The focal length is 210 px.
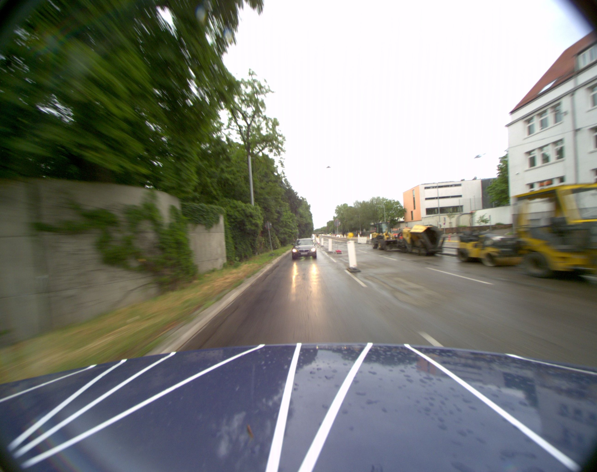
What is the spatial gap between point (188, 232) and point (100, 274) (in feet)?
11.7

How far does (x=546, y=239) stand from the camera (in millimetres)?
6113

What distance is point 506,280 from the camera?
660 cm

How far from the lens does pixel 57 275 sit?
557cm

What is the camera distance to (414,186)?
208 feet

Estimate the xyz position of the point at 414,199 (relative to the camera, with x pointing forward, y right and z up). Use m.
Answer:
(63.99, 34.98, 11.81)

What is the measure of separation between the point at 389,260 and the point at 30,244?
552 inches

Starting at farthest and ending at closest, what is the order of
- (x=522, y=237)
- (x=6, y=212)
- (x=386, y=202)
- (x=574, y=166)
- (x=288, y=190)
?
(x=386, y=202) → (x=288, y=190) → (x=574, y=166) → (x=522, y=237) → (x=6, y=212)

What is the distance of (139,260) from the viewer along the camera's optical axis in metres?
6.59

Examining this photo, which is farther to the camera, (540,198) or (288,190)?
(288,190)

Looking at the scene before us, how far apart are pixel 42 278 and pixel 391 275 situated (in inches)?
418

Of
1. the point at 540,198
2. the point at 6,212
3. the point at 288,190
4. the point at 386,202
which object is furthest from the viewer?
the point at 386,202

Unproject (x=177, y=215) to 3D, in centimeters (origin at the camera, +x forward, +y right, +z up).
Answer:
(835, -489, 90)

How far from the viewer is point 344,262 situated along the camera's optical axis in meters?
12.0

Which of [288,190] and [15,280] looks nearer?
[15,280]

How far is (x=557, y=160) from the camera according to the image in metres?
21.9

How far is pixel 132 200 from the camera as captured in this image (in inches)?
265

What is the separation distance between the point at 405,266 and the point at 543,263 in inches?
174

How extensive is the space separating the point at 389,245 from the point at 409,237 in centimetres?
366

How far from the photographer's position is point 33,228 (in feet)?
17.6

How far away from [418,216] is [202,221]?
214ft

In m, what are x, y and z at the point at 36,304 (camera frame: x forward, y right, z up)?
(5.44, -6.82, -1.71)
